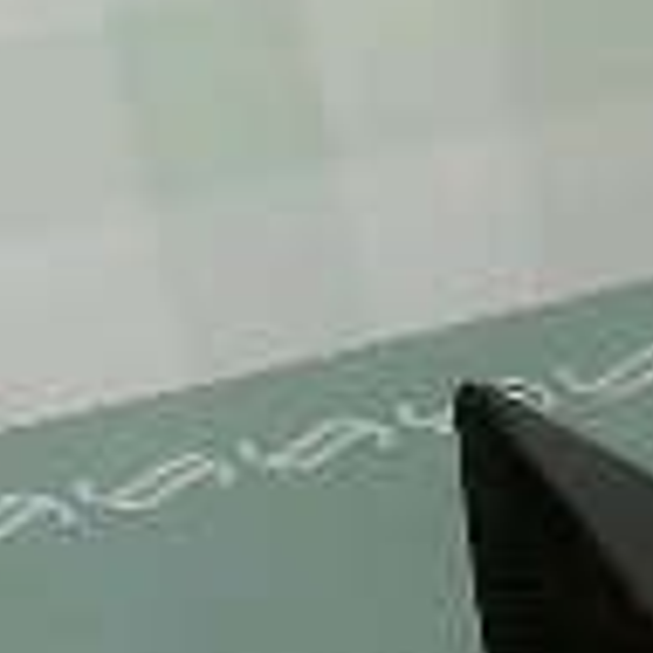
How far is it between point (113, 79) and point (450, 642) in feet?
0.45

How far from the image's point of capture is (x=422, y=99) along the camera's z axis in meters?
0.33

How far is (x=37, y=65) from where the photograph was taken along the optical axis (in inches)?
12.57

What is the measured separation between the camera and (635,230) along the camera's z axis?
0.34 m

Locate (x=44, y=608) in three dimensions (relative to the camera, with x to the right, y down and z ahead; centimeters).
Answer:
(-5.8, 5.9, 34.5)

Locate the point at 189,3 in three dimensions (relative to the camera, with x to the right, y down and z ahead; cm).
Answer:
(-2.7, -6.3, 32.0)

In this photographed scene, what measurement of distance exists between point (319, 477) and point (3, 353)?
0.229 feet

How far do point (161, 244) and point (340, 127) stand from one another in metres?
0.04

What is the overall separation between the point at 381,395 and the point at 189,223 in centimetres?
5.3

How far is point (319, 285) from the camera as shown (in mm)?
337

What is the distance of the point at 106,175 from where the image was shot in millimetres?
326

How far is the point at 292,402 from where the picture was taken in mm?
342

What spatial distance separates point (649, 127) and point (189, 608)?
0.448 feet

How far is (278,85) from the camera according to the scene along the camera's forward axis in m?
0.33

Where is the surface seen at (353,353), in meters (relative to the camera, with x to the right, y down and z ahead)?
(0.005, 0.006, 0.341)

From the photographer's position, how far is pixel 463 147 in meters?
0.33

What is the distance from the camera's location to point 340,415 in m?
0.34
